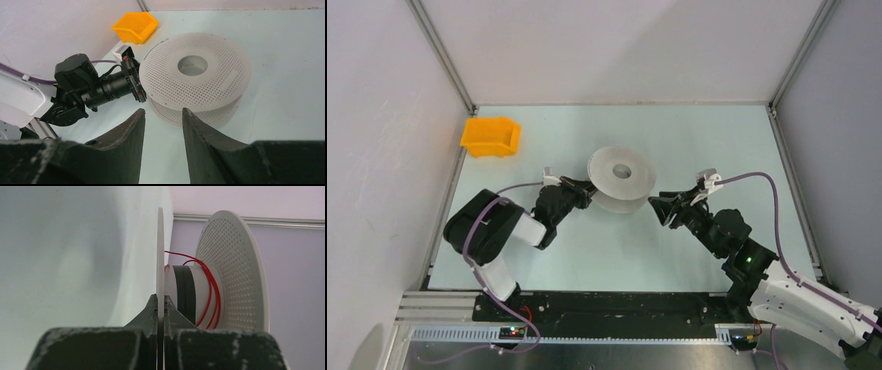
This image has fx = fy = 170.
How far into the scene is pixel (x=41, y=286), counting from the camera (mm)? Answer: 135
Could you estimate how much farther pixel (x=282, y=283) is from the camera than pixel (x=61, y=208) (mm)? Answer: 590
Pixel (x=269, y=274) or pixel (x=33, y=199), which one's closer? Answer: pixel (x=33, y=199)
How far do you reckon pixel (x=136, y=242) is from pixel (x=61, y=208) (mm)? Answer: 206
